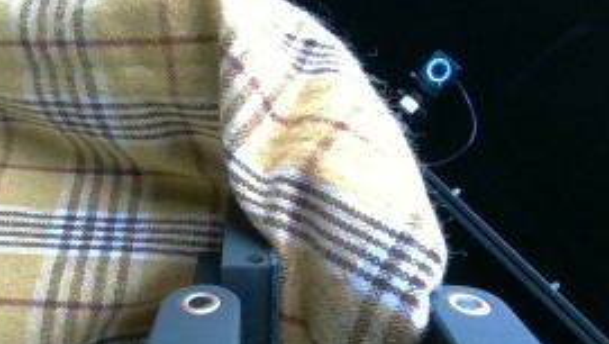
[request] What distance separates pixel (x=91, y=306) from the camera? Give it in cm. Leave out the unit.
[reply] 9.5
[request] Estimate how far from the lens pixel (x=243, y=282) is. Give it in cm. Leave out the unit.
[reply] 8.2
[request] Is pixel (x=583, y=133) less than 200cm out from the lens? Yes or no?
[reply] yes
